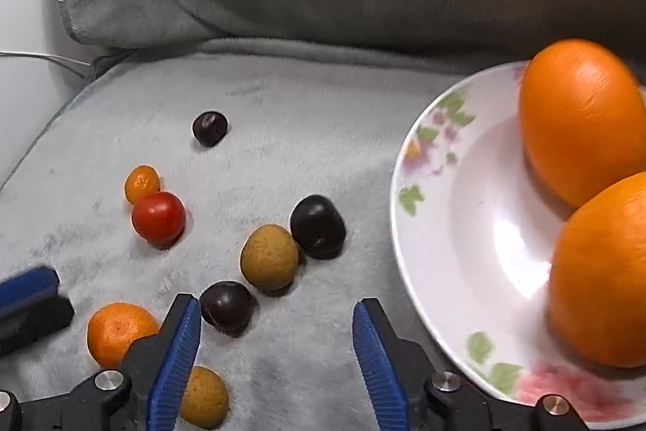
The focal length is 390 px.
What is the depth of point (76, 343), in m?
0.198
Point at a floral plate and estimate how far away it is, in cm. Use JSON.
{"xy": [472, 220], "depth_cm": 15.6}
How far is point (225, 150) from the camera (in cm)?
25.3
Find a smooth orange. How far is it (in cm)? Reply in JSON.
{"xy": [584, 120], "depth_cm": 11.0}
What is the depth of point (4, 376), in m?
0.198
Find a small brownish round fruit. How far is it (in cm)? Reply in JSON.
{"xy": [268, 260], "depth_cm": 16.8}
